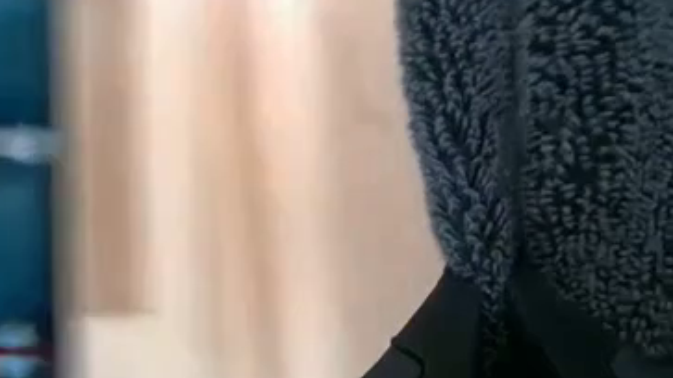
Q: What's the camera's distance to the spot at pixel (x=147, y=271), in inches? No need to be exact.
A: 9 inches
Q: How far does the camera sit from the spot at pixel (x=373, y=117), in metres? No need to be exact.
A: 0.17 metres
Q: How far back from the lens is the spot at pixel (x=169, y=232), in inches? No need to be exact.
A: 9 inches
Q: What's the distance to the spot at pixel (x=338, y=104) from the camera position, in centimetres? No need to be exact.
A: 18 centimetres
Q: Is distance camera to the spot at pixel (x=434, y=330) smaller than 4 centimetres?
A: no
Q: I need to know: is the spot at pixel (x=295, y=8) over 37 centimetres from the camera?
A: no
